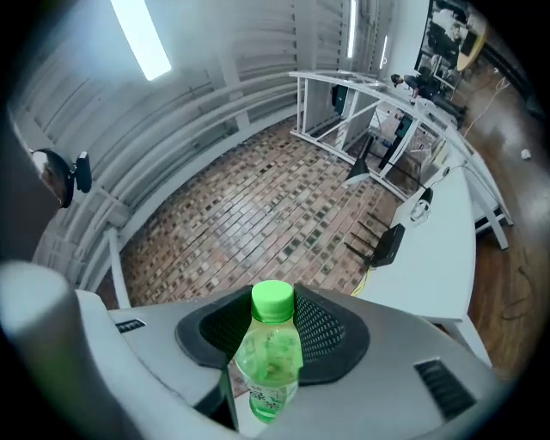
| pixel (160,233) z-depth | 38.0 in |
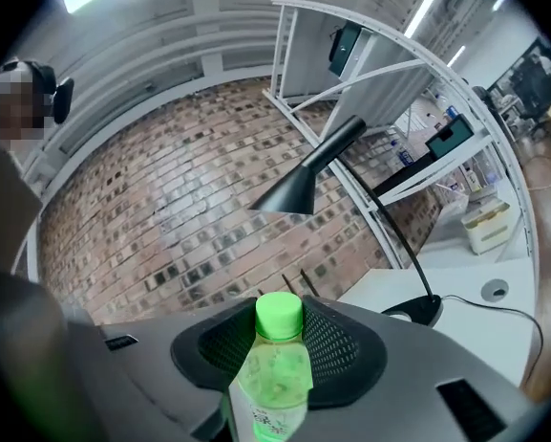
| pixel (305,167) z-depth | 11.8 in |
